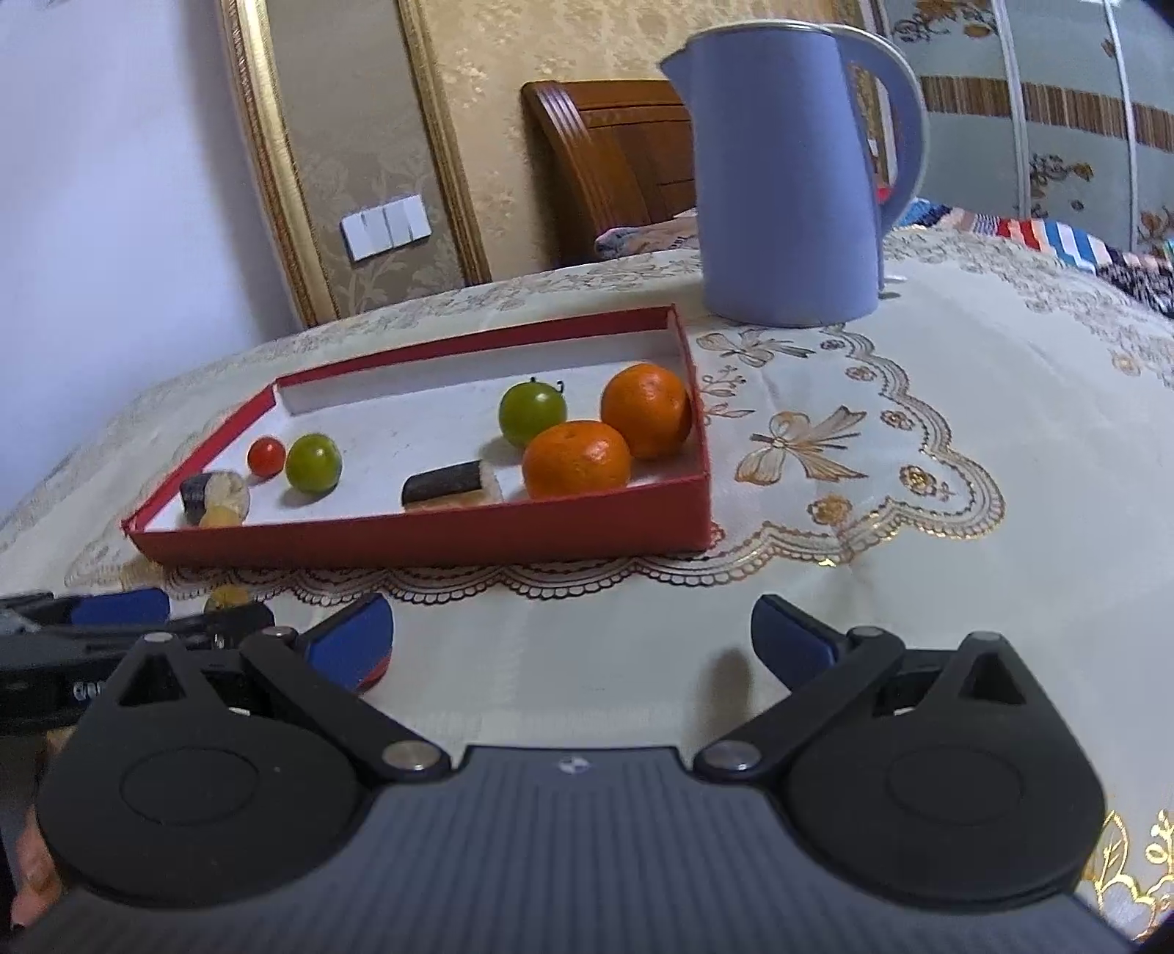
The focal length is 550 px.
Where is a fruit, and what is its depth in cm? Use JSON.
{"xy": [569, 459], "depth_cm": 21.3}
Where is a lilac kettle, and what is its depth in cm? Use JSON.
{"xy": [792, 227], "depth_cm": 33.5}
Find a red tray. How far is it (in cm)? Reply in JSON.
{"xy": [401, 412], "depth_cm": 35.9}
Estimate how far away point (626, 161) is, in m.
1.194
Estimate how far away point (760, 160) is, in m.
0.322
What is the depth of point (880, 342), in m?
0.316
